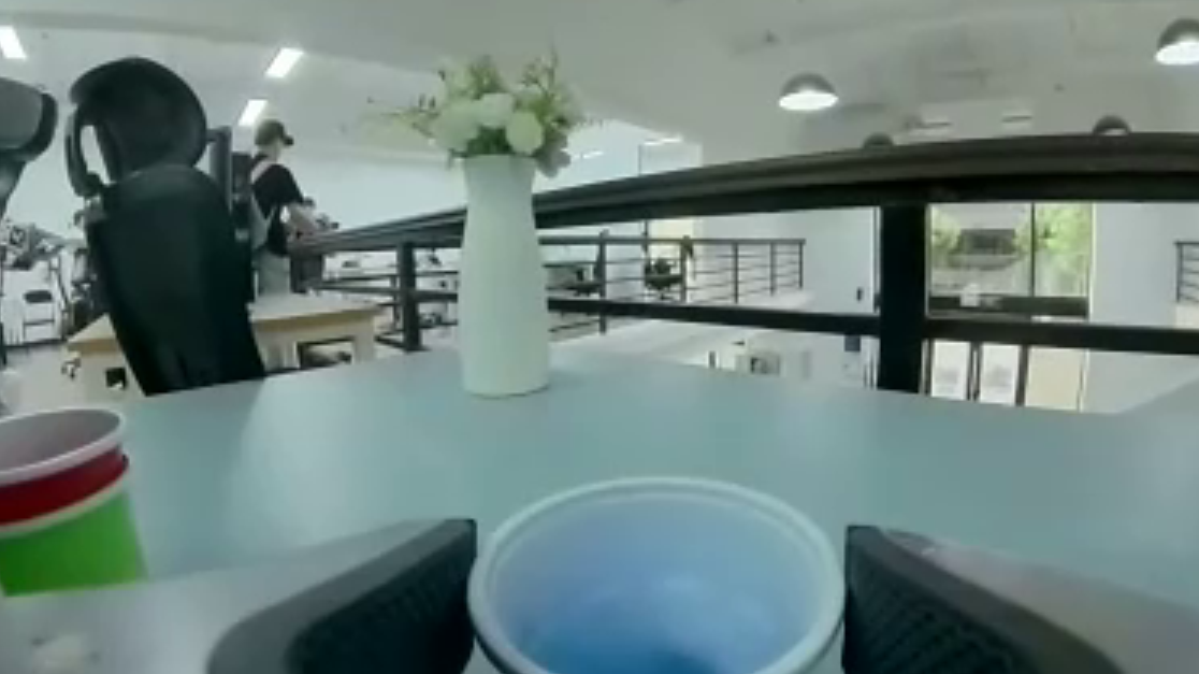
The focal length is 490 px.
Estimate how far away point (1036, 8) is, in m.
3.46
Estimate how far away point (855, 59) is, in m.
4.85
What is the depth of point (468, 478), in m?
0.30
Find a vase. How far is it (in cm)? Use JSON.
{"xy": [504, 333], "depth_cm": 47.4}
